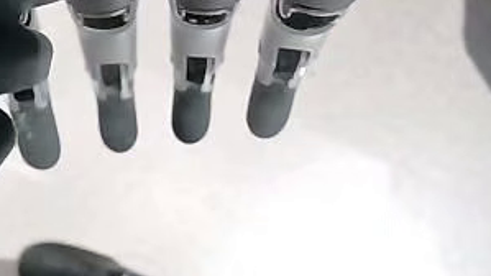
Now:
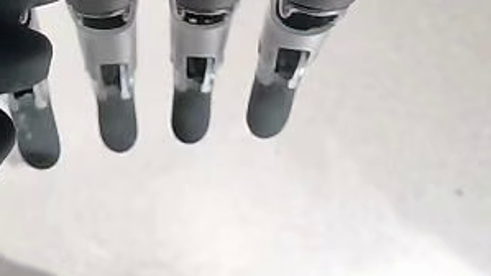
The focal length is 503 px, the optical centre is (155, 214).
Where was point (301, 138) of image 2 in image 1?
[163, 50]
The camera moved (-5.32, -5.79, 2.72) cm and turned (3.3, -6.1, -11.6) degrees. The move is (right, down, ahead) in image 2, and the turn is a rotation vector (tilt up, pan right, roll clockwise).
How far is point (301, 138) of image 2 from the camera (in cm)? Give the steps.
Match in image 1: (163, 50)
Lens distortion: small
Without the rotation = (163, 50) rotated by (-3.3, 6.1, 11.6) degrees = (246, 90)
Shift in x = 246 - 301 = -55 px
Pixels from centre = 246 - 155 = 91 px
Depth = (focal length * move right - pixels from centre * move ahead) / shift = (503 * (-5.32) - 91 * 2.72) / (-55) = (-2675.96 - 247.52) / (-55) = -2923.48 / (-55) = 53.2 cm
